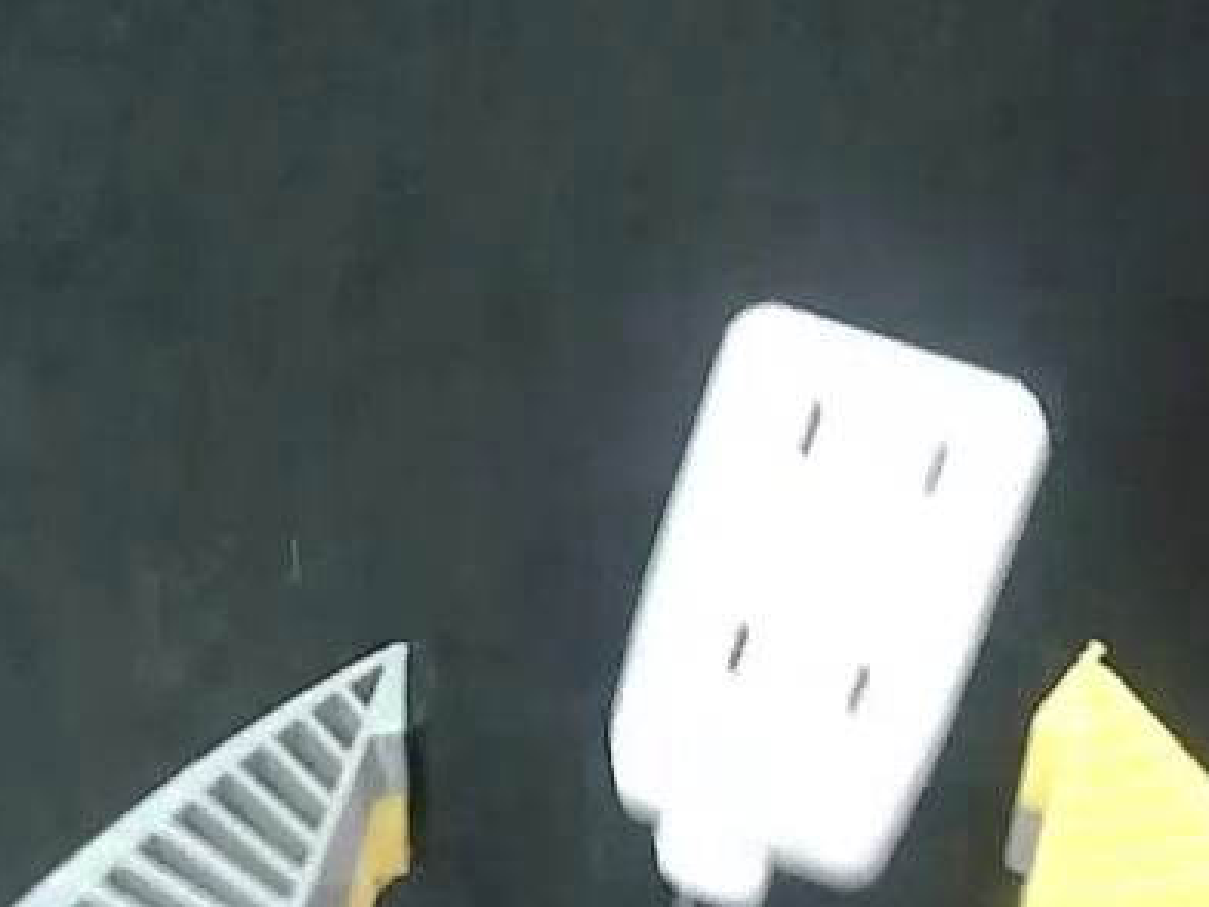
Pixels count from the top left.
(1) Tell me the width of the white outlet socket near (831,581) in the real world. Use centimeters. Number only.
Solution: 3.0
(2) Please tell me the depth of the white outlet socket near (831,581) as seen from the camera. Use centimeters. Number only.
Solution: 12.8
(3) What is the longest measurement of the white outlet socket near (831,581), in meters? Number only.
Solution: 0.058
